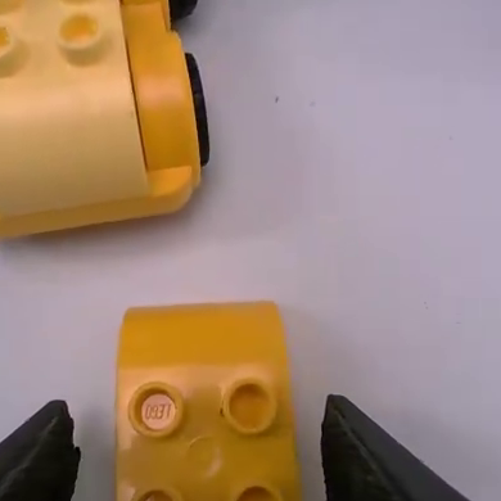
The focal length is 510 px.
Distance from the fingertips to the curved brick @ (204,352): 16 mm.
